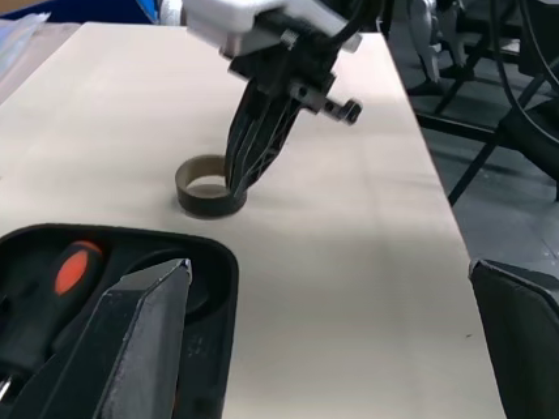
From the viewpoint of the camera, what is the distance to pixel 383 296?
285 mm

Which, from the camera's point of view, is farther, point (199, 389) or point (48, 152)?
point (48, 152)

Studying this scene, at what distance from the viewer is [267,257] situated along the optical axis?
30.8 centimetres

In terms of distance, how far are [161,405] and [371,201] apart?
0.975 ft

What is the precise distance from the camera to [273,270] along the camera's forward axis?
0.299 meters

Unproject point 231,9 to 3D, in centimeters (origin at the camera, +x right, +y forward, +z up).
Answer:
(-2.1, 22.9, 8.6)

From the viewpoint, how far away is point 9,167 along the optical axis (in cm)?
38.3

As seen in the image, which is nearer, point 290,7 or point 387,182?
point 290,7

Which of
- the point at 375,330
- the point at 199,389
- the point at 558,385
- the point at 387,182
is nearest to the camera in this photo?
the point at 558,385

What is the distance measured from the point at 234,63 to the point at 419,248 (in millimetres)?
158

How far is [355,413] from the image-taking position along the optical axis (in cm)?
22.3

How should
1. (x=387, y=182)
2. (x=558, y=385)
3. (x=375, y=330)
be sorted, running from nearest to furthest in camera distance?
(x=558, y=385) < (x=375, y=330) < (x=387, y=182)

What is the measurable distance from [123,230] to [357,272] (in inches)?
5.29

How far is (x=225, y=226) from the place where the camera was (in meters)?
0.332

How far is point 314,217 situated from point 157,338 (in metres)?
0.269

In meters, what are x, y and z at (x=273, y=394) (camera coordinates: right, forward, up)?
(-0.003, 0.230, -0.085)

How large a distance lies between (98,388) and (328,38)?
0.746 feet

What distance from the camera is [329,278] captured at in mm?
296

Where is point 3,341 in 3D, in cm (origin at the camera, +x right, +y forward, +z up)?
(-12.4, 22.6, -5.9)

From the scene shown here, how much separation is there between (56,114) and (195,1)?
26.5 cm

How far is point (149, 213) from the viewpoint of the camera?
34.0cm

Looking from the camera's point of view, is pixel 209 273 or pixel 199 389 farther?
pixel 209 273

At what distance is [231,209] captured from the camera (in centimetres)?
33.9
